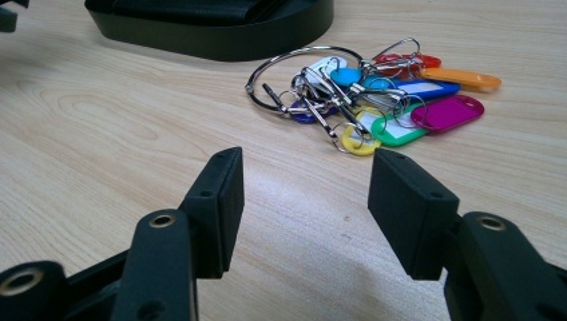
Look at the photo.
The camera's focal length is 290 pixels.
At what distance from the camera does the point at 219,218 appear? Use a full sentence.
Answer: The point at 219,218 is at a depth of 0.073 metres.
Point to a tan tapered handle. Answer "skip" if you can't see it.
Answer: skip
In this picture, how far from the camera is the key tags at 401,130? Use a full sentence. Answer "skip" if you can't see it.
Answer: From the viewpoint of this photo, the key tags at 401,130 is 0.162 metres away.
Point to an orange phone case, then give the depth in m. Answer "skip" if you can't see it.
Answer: skip
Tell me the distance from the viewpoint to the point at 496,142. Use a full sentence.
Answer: The camera sees the point at 496,142 at a depth of 0.156 metres.
